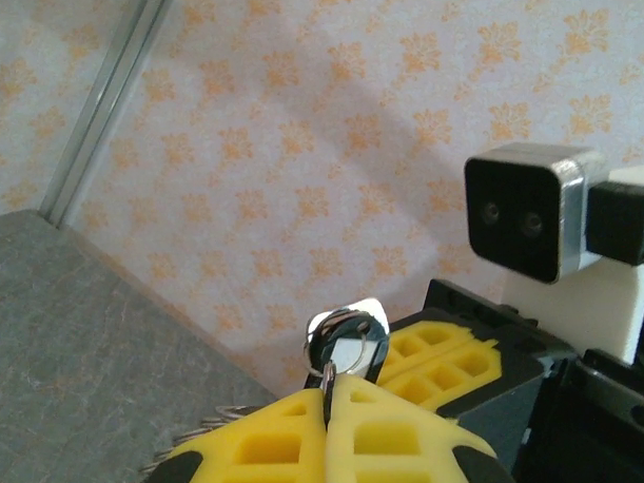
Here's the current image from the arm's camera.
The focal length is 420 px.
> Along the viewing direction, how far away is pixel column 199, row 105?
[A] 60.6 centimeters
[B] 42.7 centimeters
[A]
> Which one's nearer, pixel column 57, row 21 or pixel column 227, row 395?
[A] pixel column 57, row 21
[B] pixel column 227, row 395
[A]
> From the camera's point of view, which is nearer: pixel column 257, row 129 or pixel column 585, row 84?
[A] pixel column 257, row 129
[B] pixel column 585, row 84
[B]
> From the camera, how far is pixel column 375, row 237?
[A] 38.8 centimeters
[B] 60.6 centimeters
[B]
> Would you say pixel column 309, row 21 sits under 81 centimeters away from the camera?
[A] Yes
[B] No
[A]
